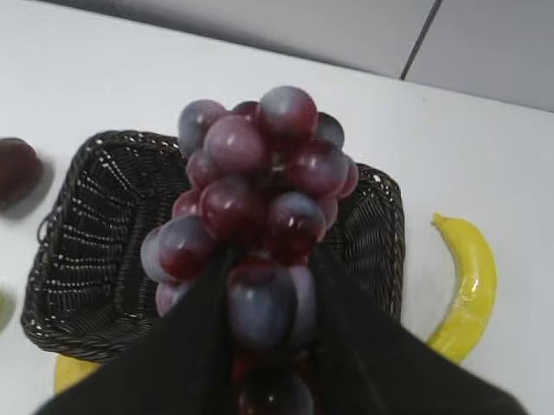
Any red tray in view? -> nope
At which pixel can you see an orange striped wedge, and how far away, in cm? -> no orange striped wedge in view
Checking: how far is the black basket at (79, 285) from my camera right now? -> about 37.4 cm
